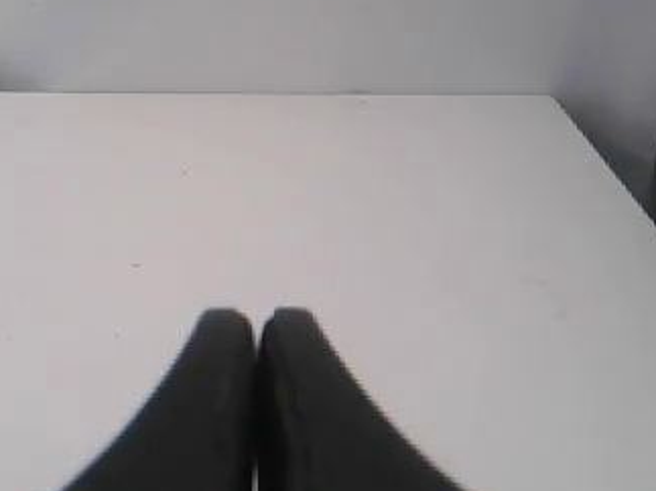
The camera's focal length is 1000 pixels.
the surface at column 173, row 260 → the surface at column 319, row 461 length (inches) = 18
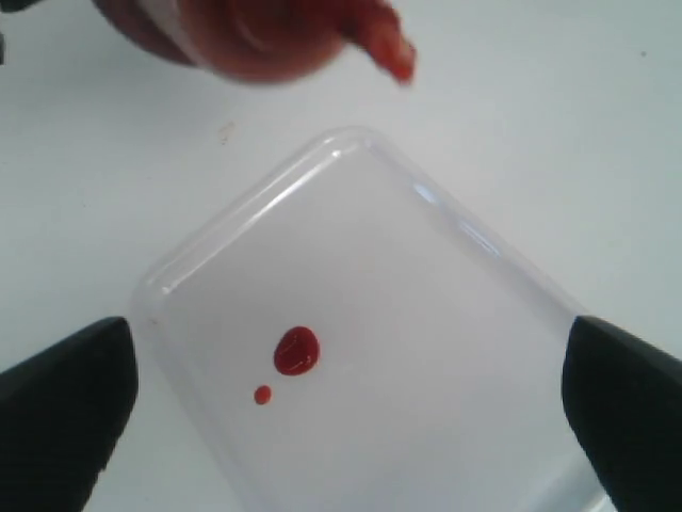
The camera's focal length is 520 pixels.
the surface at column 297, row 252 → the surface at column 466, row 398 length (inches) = 5
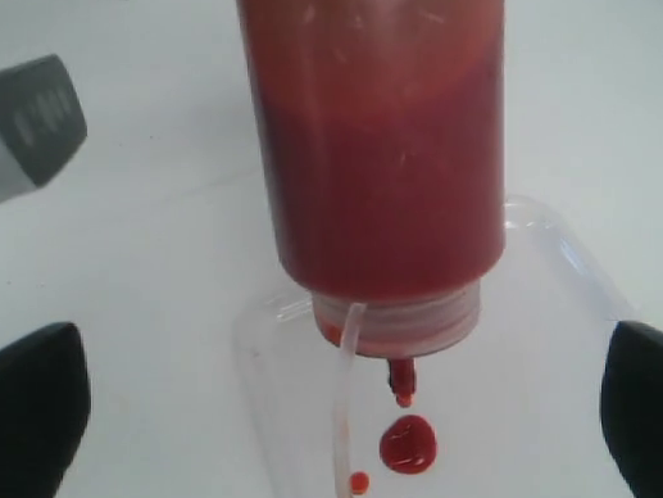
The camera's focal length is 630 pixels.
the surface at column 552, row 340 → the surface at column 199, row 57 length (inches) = 17
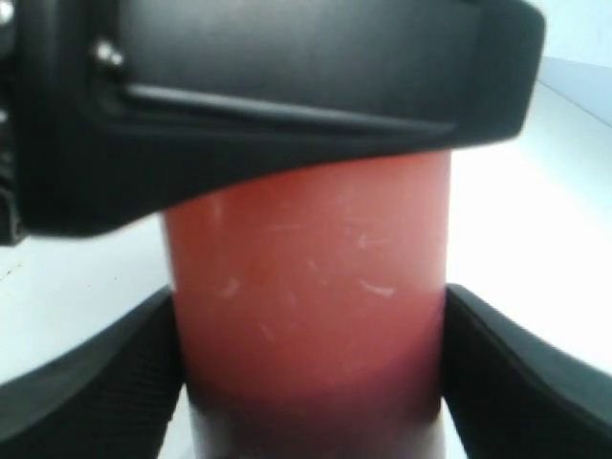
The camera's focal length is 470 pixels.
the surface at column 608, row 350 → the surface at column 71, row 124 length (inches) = 14
